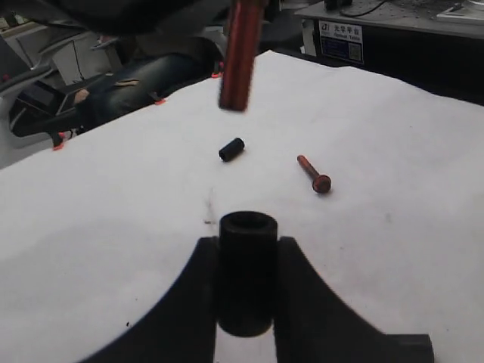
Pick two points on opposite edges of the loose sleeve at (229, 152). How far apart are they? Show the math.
True size ≈ 3.7 cm
Edge pixels: (221, 159), (243, 141)
Size in pixels = √((243 − 221)² + (159 − 141)²) = 28 px
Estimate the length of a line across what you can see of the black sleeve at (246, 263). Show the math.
True size ≈ 3.6 cm
Edge pixels: (242, 336), (250, 211)
Size in pixels = √((250 − 242)² + (336 − 211)²) = 125 px
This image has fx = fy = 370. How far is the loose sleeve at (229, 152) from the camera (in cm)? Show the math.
Depth = focal length × true size / size in pixels = 370 × 3.7 / 28 = 48.9 cm
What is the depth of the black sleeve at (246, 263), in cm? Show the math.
Depth = focal length × true size / size in pixels = 370 × 3.6 / 125 = 10.7 cm
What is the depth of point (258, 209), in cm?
39.3
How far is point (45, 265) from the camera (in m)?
0.396
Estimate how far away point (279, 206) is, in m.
0.387
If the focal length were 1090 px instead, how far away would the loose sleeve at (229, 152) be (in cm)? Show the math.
Depth = focal length × true size / size in pixels = 1090 × 3.7 / 28 = 144.0 cm
